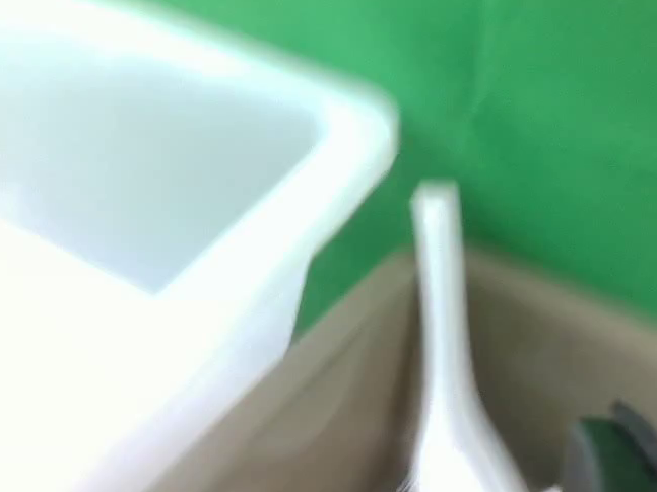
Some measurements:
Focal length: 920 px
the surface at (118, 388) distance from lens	10.4 in.
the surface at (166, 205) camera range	17.3 in.
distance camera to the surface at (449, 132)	14.7 in.
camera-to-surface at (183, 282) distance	11.7 in.
